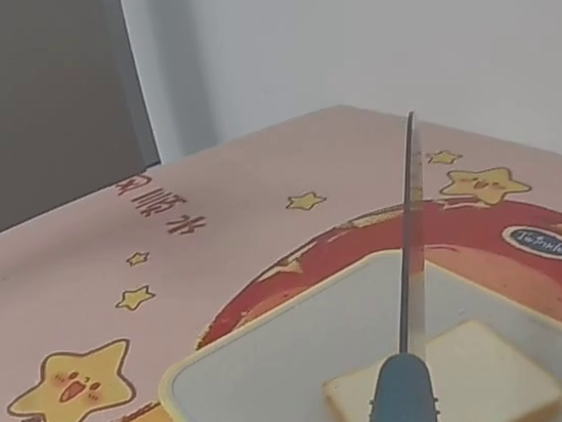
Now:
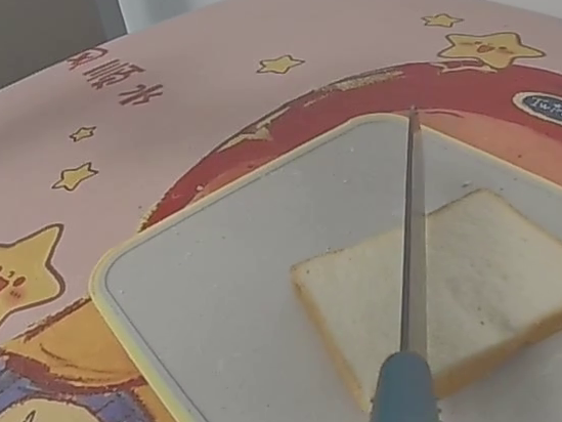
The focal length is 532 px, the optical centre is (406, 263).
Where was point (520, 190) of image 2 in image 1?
[504, 315]
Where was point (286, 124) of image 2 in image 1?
[313, 258]
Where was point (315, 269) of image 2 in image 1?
[342, 385]
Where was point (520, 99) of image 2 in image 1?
[508, 233]
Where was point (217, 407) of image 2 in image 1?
out of view
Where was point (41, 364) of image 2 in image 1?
out of view
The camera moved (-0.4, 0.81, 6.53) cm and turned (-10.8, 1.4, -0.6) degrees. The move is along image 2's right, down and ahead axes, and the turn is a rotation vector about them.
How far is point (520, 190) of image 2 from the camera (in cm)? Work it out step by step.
In image 1: (504, 315)
Lens distortion: small
With the camera's turn undone = (504, 315) rotated by (10.8, -1.4, 0.6) degrees = (490, 215)
Shift in x = 490 - 520 = -30 px
Pixels from centre = 490 - 406 = 84 px
Depth = (focal length × move right - pixels from centre × move ahead) / shift = (532 × (-0.4) - 84 × 6.53) / (-30) = (-212.8 - 548.52) / (-30) = -761.32 / (-30) = 25.4 cm
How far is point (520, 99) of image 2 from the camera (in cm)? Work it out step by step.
In image 1: (508, 233)
Lens distortion: too large to triangulate
Depth by eye ≈ 33.6 cm
